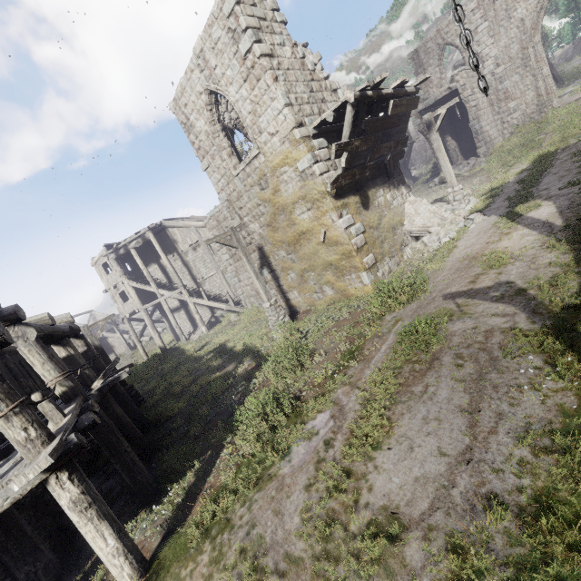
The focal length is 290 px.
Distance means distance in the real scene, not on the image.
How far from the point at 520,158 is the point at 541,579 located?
66.0 ft

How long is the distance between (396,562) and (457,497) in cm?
98

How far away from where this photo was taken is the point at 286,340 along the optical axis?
12.1m

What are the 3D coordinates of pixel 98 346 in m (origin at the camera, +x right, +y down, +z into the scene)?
(-9.36, 2.72, 14.16)

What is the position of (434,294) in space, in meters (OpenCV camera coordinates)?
(4.03, 0.11, 8.14)

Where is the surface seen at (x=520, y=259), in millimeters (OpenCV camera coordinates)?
(5883, -801, 7426)

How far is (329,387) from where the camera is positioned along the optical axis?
6.75 metres

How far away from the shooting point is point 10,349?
10477mm

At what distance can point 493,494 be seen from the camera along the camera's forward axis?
10.6ft

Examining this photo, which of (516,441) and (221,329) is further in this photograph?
(221,329)

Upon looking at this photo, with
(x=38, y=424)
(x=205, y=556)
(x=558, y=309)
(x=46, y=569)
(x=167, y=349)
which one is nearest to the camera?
(x=205, y=556)

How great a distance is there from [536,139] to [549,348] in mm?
19559

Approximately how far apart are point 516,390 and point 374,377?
249 cm

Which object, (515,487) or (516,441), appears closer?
(515,487)

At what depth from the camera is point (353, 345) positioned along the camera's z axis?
26.4 feet

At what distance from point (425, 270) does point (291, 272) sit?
5688mm

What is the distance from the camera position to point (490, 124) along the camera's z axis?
912 inches

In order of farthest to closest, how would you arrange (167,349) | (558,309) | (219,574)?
(167,349) > (558,309) > (219,574)

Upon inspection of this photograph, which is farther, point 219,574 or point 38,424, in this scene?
point 38,424

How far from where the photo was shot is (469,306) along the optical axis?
6.78 m

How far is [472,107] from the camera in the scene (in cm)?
2172

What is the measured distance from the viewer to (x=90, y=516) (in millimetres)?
4598

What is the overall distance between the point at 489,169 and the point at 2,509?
24168 millimetres
